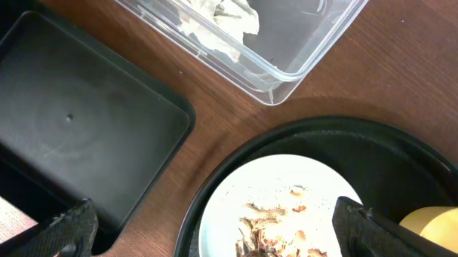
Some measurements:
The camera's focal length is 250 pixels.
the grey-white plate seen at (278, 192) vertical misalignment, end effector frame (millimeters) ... down by 121
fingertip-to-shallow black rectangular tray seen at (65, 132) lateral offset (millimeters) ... left by 182
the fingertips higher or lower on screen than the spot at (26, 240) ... higher
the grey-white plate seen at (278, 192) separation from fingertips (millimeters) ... 203
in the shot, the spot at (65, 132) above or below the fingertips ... above
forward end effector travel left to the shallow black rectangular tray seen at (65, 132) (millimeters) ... 187
